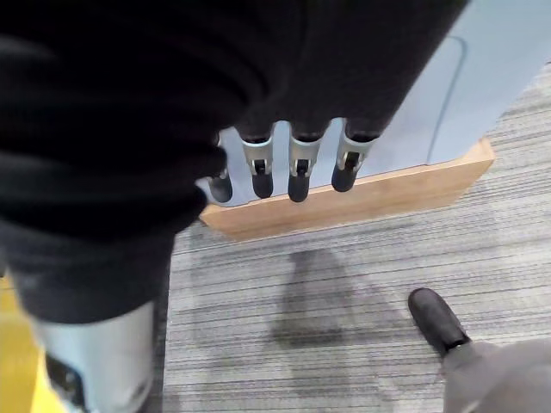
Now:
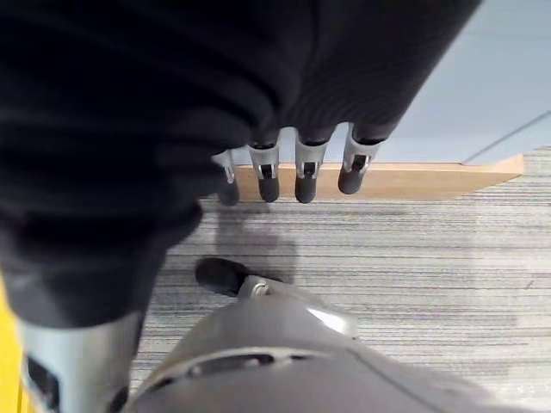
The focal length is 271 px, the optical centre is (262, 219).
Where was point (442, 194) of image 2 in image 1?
[439, 199]
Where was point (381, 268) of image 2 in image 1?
[401, 281]
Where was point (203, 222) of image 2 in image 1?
[230, 262]
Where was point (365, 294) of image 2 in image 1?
[389, 309]
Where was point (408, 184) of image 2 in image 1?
[391, 194]
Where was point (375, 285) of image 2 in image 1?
[398, 298]
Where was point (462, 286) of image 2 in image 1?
[498, 288]
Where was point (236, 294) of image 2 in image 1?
hidden
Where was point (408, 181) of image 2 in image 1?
[387, 191]
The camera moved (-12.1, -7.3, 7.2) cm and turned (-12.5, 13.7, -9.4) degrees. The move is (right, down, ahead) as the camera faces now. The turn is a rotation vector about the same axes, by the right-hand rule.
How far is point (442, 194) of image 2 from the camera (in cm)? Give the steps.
Match in image 1: (439, 199)
Lens distortion: small
Corrected for the turn = (439, 199) rotated by (12.5, -13.7, 9.4) degrees = (367, 166)
Parallax in x = 367 - 442 = -75 px
Pixels from centre = 367 - 262 = 105 px
Depth = (focal length × move right - pixels from centre × move ahead) / parallax = (271 × (-12.1) - 105 × 7.2) / (-75) = (-3279.1 - 756) / (-75) = -4035.1 / (-75) = 53.8 cm
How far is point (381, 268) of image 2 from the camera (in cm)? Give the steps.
Match in image 1: (401, 281)
Lens distortion: small
Corrected for the turn = (401, 281) rotated by (12.5, -13.7, 9.4) degrees = (318, 233)
Parallax in x = 318 - 381 = -63 px
Pixels from centre = 318 - 262 = 56 px
Depth = (focal length × move right - pixels from centre × move ahead) / parallax = (271 × (-12.1) - 56 × 7.2) / (-63) = (-3279.1 - 403.2) / (-63) = -3682.3 / (-63) = 58.4 cm
